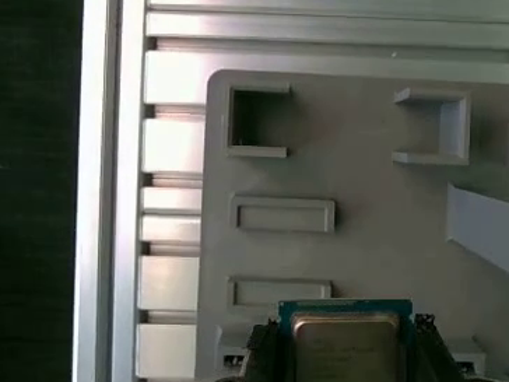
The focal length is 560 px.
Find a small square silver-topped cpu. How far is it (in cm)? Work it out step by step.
Location: (346, 353)
Edges: (294, 370), (399, 370)
Size in the image = 399 - 294 = 105 px
Real size: about 2.8 cm
Depth = focal length * real size / size in the image = 560 * 2.8 / 105 = 14.9 cm
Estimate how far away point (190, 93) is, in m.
0.322
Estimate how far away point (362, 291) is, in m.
0.318
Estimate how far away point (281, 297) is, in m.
0.307
